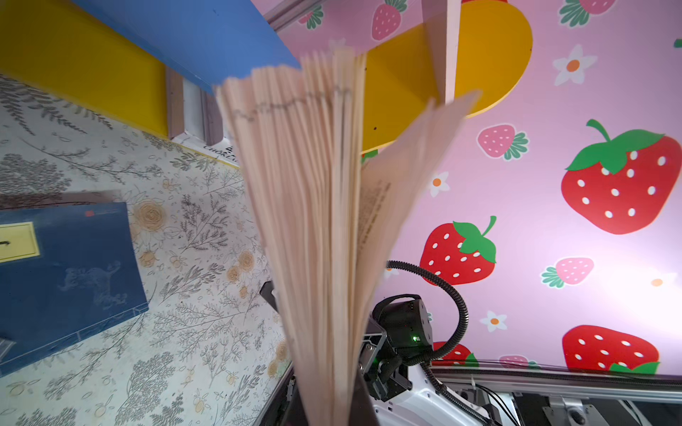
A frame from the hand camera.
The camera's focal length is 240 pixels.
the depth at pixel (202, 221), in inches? 15.7 in
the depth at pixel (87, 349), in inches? 9.8 in
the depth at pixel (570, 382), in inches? 23.2 in
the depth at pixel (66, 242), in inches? 9.4 in
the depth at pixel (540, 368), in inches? 24.6 in
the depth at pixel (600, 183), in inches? 18.9 in
